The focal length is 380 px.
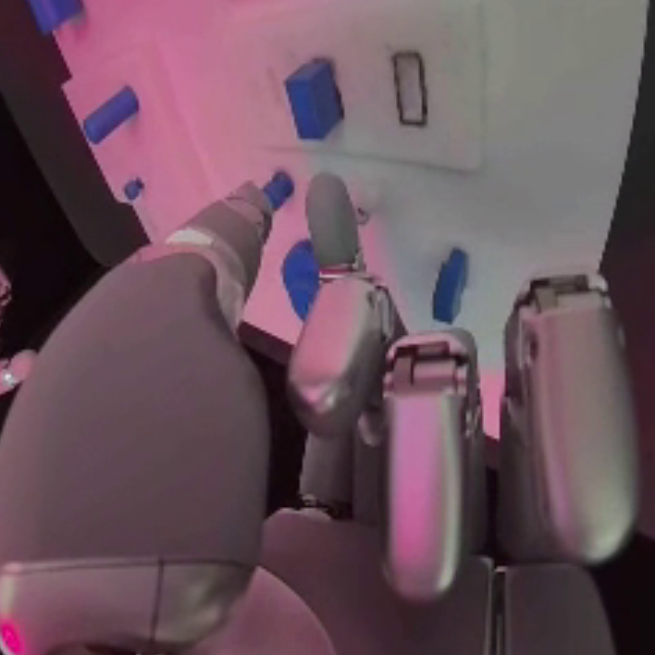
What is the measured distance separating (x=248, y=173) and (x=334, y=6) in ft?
0.348

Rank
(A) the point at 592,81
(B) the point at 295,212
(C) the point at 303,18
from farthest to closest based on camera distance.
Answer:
(B) the point at 295,212 > (C) the point at 303,18 > (A) the point at 592,81

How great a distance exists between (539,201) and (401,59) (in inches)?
2.73

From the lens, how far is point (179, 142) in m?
0.215

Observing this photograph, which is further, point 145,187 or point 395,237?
point 145,187

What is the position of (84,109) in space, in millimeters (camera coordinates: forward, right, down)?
(244, -194, -140)

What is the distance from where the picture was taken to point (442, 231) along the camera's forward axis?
0.171 metres

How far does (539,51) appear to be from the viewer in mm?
101

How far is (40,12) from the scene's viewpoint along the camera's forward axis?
0.160 metres

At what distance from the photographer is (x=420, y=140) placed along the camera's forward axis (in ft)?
0.460

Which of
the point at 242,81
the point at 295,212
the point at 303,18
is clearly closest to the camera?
the point at 303,18

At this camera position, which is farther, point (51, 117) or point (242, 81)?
point (51, 117)

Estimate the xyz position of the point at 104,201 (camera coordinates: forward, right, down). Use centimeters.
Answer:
(35.8, -24.3, -10.9)

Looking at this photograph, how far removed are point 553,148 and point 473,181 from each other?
1.40 inches

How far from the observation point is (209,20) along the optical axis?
15.4 centimetres

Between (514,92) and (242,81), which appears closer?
(514,92)

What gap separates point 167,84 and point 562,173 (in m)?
0.208

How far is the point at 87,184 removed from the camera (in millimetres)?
358

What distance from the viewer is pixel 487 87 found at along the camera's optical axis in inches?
4.66

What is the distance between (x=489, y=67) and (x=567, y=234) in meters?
0.062

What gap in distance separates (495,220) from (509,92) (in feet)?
0.153

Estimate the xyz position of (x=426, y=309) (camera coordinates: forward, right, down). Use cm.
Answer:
(20.7, 5.5, -0.8)

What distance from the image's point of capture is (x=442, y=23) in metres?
0.108
